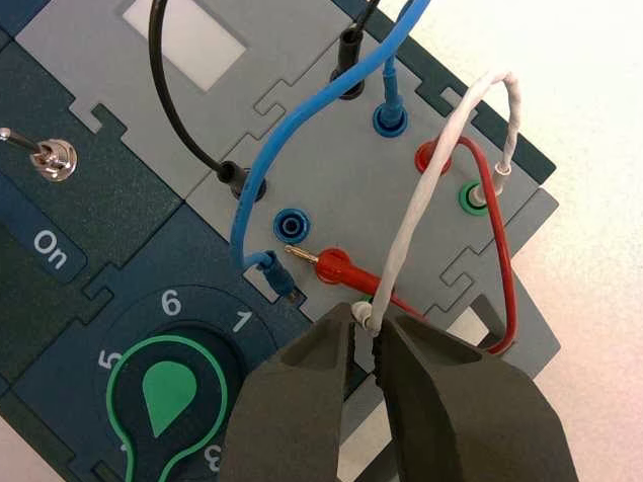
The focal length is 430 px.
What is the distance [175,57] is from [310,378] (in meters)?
0.150

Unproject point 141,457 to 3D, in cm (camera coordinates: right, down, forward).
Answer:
(-6.0, 7.3, 14.7)

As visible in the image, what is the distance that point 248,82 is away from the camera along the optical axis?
0.569 feet

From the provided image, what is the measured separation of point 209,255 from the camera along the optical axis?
171 mm

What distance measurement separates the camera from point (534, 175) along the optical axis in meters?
0.164

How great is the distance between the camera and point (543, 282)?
24.4 centimetres

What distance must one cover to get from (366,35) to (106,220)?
0.127m

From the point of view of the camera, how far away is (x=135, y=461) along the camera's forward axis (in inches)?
5.77

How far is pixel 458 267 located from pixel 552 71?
16.5 centimetres

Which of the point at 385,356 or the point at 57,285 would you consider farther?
the point at 57,285

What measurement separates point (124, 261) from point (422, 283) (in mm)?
117

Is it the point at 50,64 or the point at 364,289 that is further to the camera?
the point at 50,64

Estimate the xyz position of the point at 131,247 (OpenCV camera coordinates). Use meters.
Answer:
(-0.075, 0.003, 0.173)

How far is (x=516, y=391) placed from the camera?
0.074m

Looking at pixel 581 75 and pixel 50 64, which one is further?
pixel 581 75

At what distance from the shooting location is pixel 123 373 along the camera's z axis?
14.9cm

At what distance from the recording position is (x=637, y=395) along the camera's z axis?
9.33 inches
